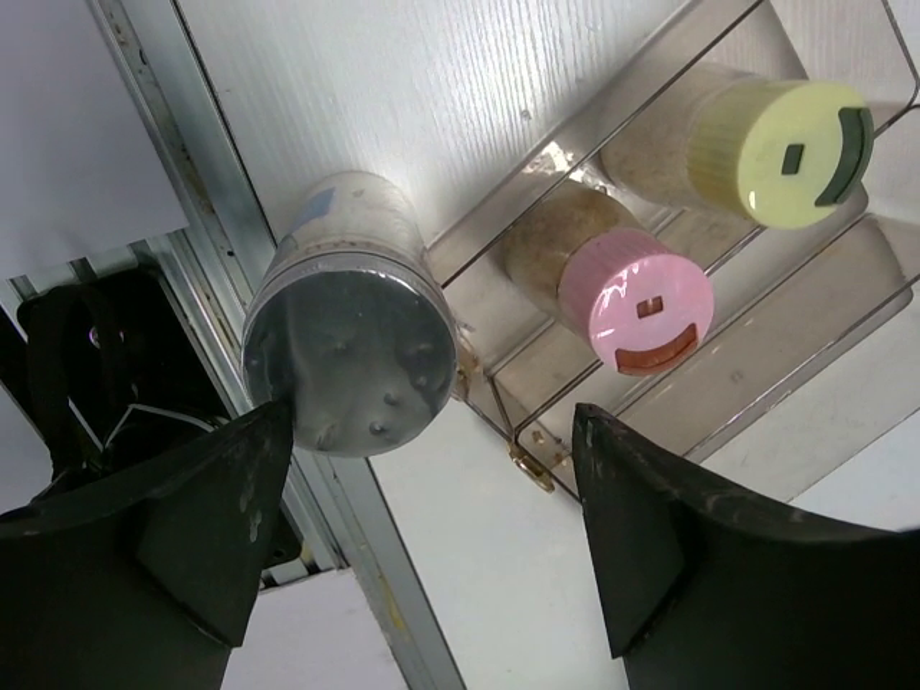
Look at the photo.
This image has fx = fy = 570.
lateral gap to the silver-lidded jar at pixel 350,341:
left by 2.0 cm
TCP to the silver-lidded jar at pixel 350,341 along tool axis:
1.2 cm
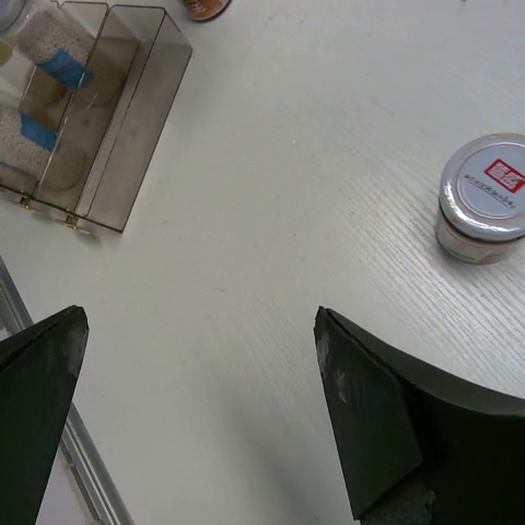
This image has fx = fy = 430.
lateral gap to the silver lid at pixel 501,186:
right by 16.6 cm
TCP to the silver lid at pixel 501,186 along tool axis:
10.8 cm
